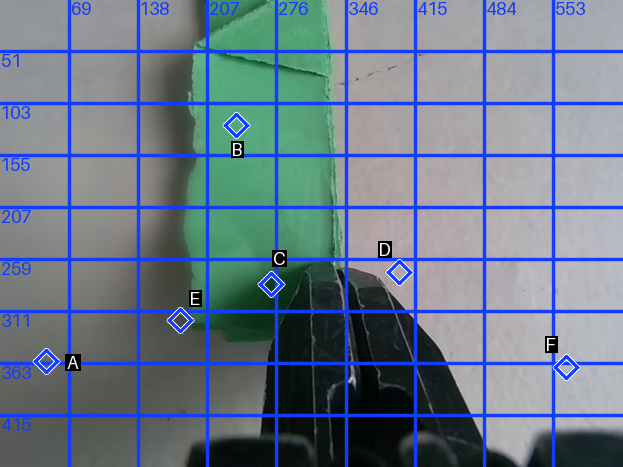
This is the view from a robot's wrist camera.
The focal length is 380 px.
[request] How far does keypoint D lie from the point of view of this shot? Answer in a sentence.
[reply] I'd estimate 10.5 centimeters.
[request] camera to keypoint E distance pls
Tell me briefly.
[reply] Looks like 9.7 centimeters.
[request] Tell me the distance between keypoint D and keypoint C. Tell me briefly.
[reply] Looks like 3.5 centimeters.
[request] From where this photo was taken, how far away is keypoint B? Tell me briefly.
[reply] Approximately 10.5 centimeters.
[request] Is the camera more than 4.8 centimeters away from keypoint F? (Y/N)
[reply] Y
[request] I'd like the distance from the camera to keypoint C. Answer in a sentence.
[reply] The depth is 9.9 centimeters.
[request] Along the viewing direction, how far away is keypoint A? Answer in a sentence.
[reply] It's roughly 9.3 centimeters from the lens.
